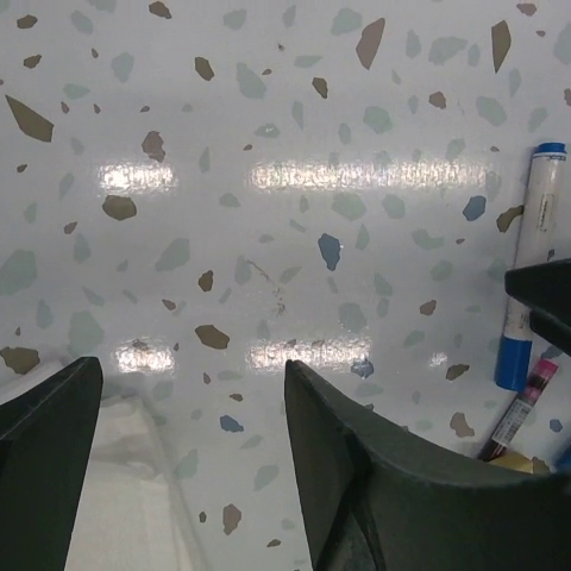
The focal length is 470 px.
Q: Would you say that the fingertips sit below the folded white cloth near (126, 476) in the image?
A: no
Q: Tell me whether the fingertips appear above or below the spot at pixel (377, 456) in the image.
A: above
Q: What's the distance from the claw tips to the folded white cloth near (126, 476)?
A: 14 cm
